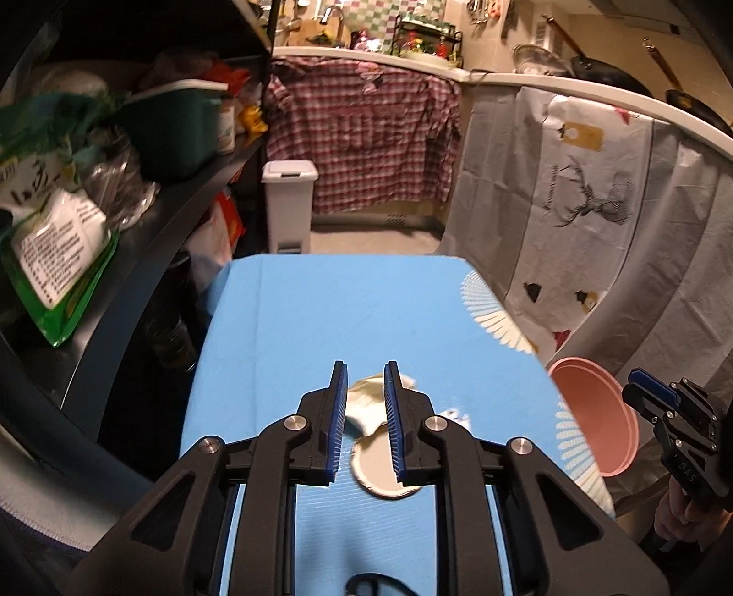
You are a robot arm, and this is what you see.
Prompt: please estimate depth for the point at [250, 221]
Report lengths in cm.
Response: 102.7

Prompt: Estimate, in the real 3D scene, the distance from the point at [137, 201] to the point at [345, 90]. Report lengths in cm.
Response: 94.9

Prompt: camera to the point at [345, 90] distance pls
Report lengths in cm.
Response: 87.1

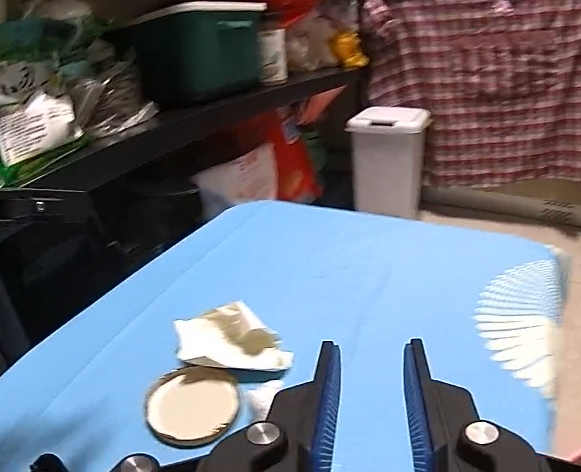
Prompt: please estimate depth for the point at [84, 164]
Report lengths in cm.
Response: 42.9

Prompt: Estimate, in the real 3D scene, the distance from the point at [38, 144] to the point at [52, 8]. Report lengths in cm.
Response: 18.8

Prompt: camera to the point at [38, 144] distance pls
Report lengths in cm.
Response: 40.1

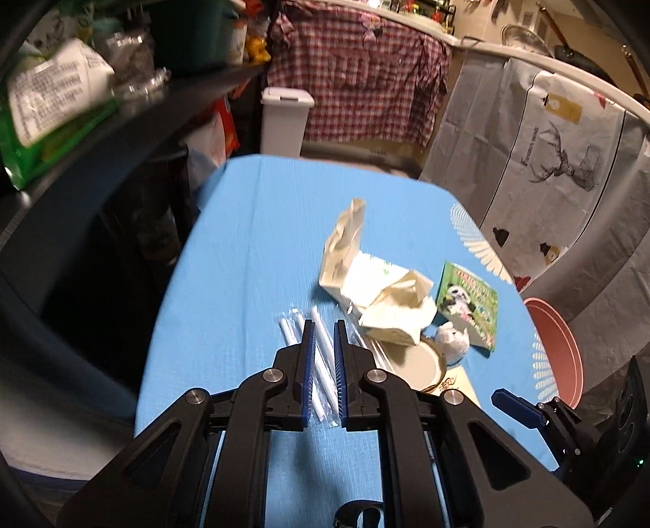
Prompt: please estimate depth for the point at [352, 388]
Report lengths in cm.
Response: 7.6

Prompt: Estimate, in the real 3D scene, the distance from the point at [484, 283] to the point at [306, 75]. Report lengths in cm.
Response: 102.4

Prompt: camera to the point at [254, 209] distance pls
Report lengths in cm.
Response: 30.8

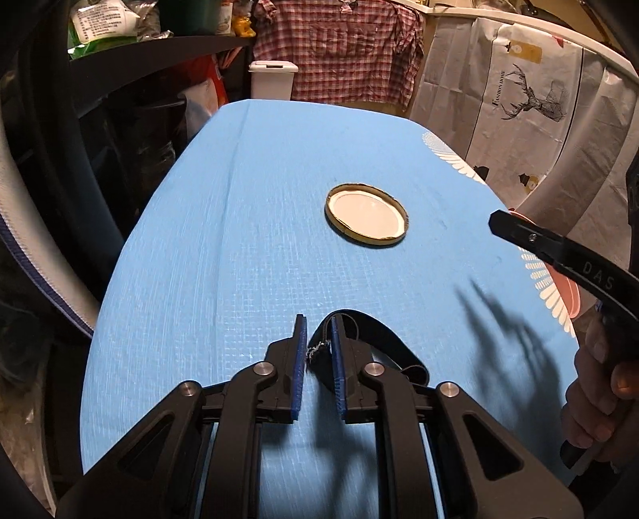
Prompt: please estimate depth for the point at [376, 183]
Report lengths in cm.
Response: 26.2

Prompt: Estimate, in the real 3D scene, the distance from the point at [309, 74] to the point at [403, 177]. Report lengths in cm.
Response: 100.3

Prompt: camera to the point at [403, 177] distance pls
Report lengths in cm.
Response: 28.7

